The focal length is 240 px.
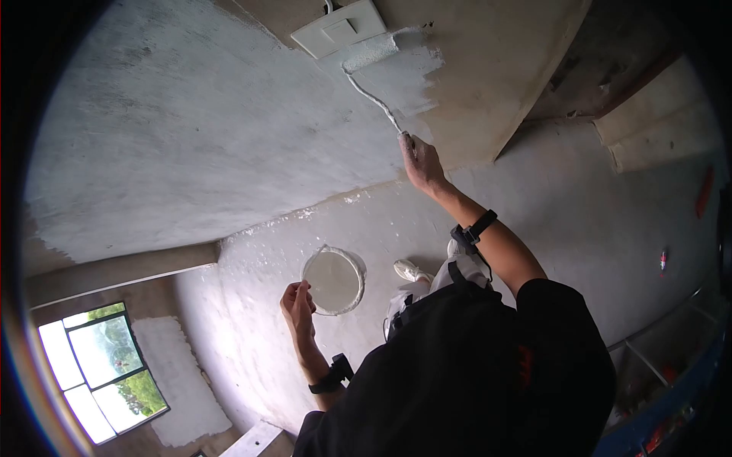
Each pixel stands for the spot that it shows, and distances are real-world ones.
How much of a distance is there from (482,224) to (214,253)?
274.0 centimetres

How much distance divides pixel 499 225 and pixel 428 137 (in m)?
0.50

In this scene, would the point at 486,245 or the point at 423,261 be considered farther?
the point at 423,261

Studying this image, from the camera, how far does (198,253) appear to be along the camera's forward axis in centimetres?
207.8

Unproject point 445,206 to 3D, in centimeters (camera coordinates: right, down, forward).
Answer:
(13.1, -7.0, 44.9)

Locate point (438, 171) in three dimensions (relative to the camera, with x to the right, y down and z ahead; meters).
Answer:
(0.122, -0.144, 0.455)

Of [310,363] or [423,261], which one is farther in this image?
[423,261]

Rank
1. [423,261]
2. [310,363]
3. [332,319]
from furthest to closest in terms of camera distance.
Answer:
[332,319]
[423,261]
[310,363]

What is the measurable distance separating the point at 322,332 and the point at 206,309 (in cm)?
194.9

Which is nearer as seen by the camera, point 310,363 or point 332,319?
point 310,363

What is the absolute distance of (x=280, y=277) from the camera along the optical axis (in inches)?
76.24

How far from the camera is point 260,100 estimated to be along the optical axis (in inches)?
13.62

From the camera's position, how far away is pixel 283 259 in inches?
74.61

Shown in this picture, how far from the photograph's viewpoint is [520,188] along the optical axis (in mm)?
1282

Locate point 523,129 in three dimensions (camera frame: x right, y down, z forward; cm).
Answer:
(95.3, -73.8, 119.9)

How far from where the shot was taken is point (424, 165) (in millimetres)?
426

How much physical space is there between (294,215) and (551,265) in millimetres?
1912

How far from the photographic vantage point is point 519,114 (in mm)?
600

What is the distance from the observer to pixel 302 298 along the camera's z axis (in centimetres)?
43.5

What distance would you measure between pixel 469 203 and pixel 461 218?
3.4 cm

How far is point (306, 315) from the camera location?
1.393 feet

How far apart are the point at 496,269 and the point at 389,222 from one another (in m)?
1.18

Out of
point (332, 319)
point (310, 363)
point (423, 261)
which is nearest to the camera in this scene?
point (310, 363)
